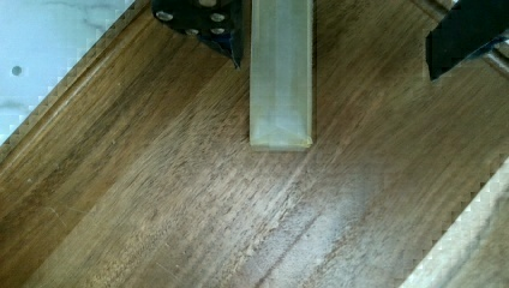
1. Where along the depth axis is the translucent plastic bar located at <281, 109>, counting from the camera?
18.9 cm
